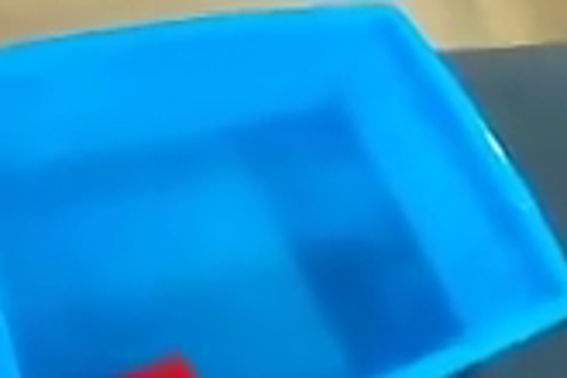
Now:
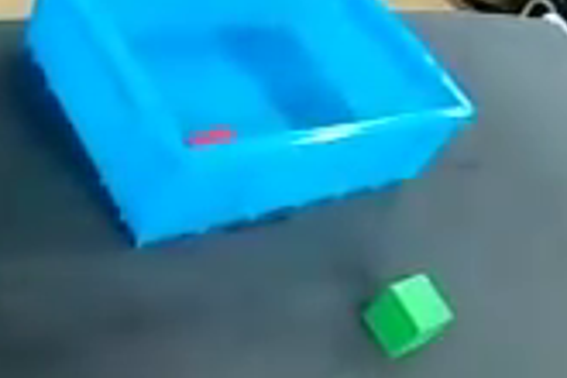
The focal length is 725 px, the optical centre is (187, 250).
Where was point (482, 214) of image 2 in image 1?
out of view
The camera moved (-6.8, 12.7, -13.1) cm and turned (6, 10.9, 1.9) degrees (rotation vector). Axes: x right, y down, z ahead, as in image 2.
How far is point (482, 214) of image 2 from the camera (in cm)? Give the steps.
In image 1: out of view, so can't triangulate
Estimated depth ≈ 48.1 cm
